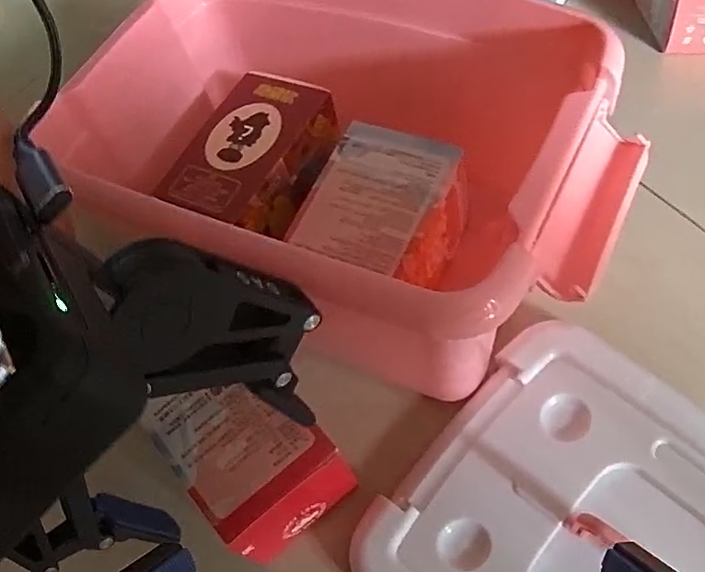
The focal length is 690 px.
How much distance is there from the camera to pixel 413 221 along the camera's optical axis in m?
0.379

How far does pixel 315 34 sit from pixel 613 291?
0.792 feet

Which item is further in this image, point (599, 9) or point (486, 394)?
point (599, 9)

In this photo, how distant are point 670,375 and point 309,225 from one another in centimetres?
22.5

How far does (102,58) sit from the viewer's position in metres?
0.389

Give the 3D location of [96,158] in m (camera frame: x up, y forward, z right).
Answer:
(0.084, 0.412, -0.161)

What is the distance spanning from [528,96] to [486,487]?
0.704ft

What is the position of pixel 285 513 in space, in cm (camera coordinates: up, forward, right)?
(-11.1, 32.7, -3.4)

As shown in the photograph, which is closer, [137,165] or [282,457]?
[282,457]

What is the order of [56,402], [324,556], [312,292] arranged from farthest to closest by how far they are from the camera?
1. [324,556]
2. [312,292]
3. [56,402]

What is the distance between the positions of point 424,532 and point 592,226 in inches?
6.91

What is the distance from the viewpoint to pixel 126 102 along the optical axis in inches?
16.42

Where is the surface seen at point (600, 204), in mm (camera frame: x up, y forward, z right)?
(41, 312, 116)

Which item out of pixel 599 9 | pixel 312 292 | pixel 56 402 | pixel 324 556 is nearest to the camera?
pixel 56 402

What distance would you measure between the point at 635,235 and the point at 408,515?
0.230 meters

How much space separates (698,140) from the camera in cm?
45.1

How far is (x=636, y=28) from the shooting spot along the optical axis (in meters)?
0.510

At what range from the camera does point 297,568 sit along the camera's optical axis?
1.154 feet

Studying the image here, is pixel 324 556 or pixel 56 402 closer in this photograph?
pixel 56 402

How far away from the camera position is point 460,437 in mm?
360

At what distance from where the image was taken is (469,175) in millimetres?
418

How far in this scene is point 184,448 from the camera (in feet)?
1.096

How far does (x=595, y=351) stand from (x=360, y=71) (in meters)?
0.218
